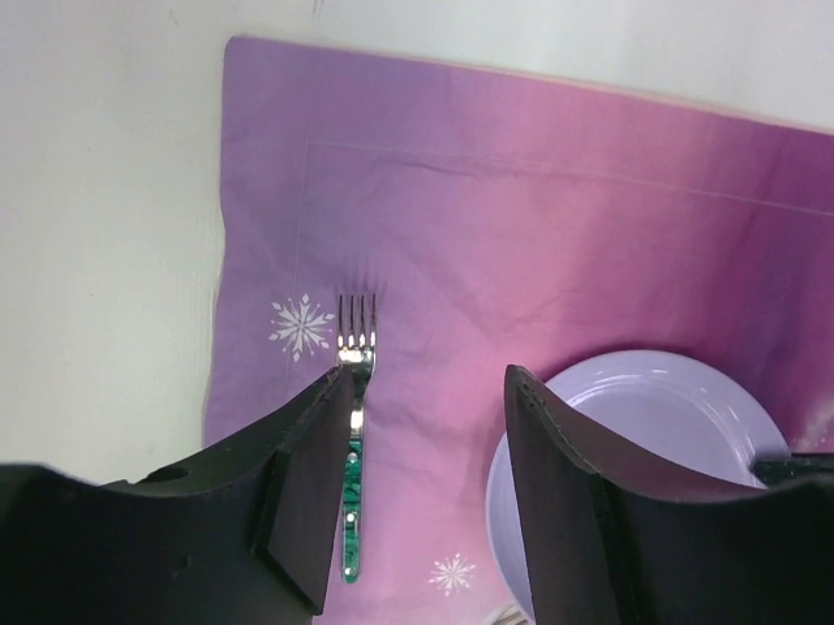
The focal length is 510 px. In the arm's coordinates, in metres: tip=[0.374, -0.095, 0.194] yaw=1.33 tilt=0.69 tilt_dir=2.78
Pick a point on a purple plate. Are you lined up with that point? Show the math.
Purple plate: at (675, 406)
Going straight down, the gripper lands at: (402, 292)
Error right in the picture: about 0.184 m
Error up in the picture: about -0.082 m
Picture right, in the arm's axes = (cos(yaw), sin(yaw)) = (cos(1.33), sin(1.33)) = (0.238, 0.971)
Picture up, in the arm's axes = (-sin(yaw), cos(yaw)) = (-0.971, 0.238)
Move = error right * picture right + error up * picture up = 0.184 * (0.238, 0.971) + (-0.082) * (-0.971, 0.238) = (0.123, 0.159) m
Goal = tip + move = (0.374, -0.095) + (0.123, 0.159) = (0.497, 0.064) m
Distance to move = sqrt(0.123^2 + 0.159^2) = 0.201 m
Lined up (within 0.02 m)? 0.201 >= 0.02, so no
